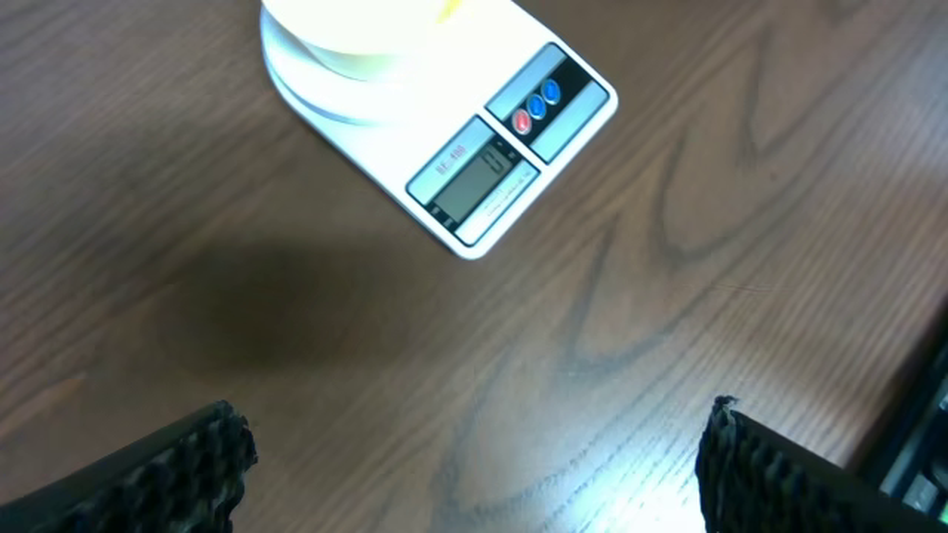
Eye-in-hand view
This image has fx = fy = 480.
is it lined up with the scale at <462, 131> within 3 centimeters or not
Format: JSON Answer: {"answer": true}
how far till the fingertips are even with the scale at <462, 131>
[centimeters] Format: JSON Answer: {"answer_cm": 23.2}
